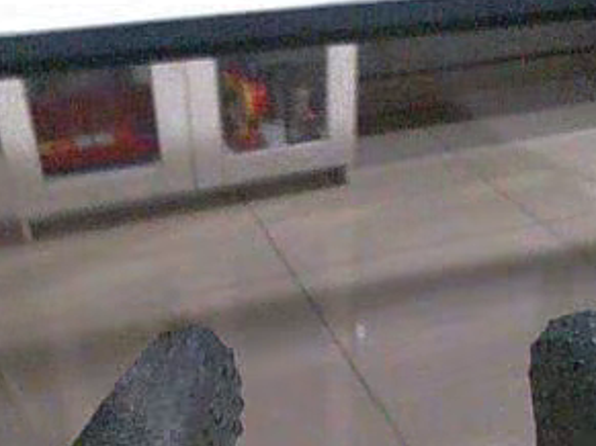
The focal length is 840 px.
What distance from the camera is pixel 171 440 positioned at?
7.5 cm

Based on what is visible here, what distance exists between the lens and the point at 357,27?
0.537 meters

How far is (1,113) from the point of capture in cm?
147.2

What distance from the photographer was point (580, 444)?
0.085 meters

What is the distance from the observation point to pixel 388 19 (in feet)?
1.774

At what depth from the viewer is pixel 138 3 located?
537mm

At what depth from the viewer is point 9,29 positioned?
1.613 ft

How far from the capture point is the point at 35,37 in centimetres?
49.0

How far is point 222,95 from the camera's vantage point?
5.292 feet
